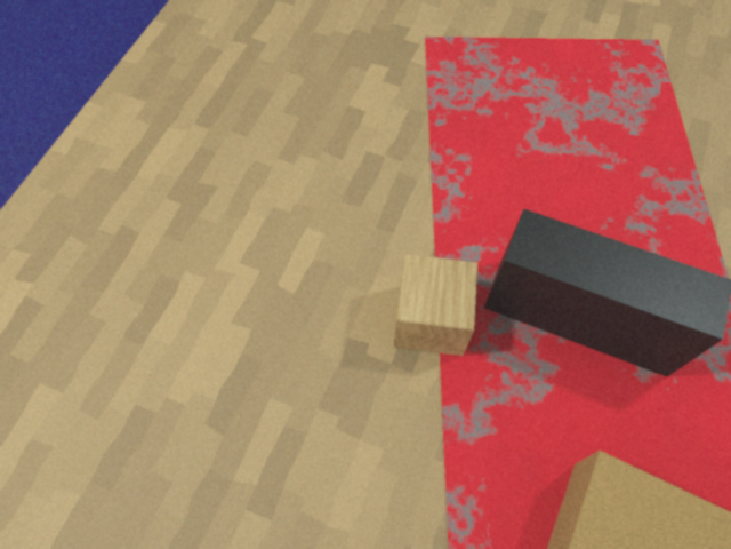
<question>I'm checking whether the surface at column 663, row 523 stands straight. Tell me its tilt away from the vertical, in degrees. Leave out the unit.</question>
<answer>90</answer>
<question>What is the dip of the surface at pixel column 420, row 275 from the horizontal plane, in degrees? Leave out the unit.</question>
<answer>0</answer>
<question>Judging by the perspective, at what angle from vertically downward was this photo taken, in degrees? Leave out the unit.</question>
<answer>27</answer>
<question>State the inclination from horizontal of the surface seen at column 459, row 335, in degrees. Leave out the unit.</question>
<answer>90</answer>
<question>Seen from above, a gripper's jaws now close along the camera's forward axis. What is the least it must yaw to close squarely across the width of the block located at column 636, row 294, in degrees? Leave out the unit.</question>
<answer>23</answer>
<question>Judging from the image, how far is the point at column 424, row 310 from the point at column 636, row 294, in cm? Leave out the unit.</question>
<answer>14</answer>
